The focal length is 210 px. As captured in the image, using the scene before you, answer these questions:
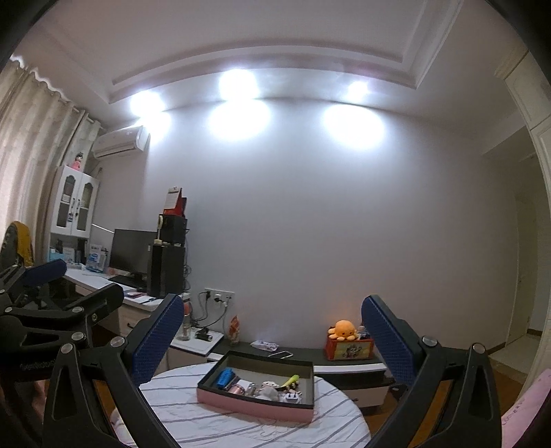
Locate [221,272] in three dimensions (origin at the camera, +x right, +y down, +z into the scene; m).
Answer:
(-0.380, 0.275, 1.578)

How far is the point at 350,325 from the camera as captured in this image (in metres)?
1.274

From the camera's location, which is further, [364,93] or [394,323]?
[364,93]

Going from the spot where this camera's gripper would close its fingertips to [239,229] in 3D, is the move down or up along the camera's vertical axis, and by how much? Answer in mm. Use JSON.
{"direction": "up", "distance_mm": 86}

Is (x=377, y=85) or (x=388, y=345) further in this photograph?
(x=377, y=85)

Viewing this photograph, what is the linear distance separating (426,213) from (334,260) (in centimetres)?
95.7

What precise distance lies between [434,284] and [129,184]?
9.942 ft

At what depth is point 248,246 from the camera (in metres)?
1.582

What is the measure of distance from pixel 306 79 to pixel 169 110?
4.855 feet

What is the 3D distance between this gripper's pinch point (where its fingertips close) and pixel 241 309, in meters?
1.512

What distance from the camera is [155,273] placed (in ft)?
4.157

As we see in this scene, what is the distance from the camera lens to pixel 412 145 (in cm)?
156.5

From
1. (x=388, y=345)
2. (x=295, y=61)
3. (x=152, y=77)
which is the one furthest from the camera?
(x=152, y=77)

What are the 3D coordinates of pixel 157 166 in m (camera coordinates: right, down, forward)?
(-1.088, -0.668, 1.755)

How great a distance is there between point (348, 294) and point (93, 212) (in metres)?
2.729

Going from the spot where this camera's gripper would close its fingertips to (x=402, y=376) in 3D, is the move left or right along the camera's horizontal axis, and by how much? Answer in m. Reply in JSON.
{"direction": "right", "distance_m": 0.058}

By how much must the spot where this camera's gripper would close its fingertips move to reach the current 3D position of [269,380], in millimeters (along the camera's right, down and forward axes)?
(-8, 393, 398)

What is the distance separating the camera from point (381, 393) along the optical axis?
98.7cm

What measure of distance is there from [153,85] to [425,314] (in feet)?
10.743

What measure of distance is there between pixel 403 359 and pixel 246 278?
5.022 ft

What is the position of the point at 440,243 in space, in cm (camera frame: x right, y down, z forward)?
(150.2, 6.3, 144.1)

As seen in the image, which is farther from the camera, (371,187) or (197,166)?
(197,166)

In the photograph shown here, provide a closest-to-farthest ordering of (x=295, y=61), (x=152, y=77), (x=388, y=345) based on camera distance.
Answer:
(x=388, y=345) < (x=295, y=61) < (x=152, y=77)

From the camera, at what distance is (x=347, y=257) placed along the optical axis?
1.511 m

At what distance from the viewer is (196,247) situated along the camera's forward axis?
5.308 feet

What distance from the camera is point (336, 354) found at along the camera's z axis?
1.229 metres

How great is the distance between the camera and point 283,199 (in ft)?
5.254
